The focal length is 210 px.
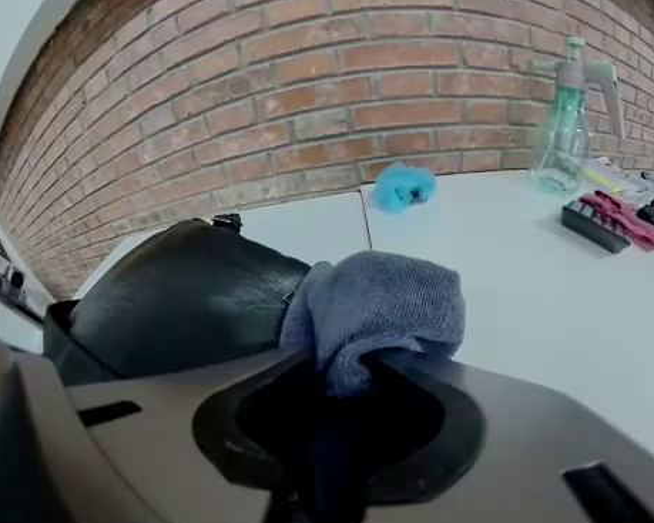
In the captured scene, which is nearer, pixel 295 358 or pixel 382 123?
pixel 295 358

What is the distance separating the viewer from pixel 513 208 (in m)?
0.304

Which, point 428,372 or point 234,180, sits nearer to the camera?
point 428,372

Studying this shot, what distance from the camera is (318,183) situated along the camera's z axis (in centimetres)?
47.3

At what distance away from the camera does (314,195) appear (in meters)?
0.495

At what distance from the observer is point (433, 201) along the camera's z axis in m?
0.363

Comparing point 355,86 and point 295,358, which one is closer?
point 295,358

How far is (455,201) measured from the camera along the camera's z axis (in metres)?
0.352

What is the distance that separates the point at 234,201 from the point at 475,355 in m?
0.565

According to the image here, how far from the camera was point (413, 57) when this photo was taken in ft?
0.920

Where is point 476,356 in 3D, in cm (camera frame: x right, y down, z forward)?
(14.4, 9.8, 17.7)

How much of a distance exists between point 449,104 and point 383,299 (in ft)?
1.551

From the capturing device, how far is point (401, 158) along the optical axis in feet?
1.385

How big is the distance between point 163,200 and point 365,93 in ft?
1.942

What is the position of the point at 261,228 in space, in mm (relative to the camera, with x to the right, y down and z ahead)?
(-139, -68, 441)

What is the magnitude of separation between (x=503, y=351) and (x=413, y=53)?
1.627ft

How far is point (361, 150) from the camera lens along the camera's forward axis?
416 mm

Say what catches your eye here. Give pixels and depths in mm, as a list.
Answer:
- blue-grey cloth (374, 308): 90 mm
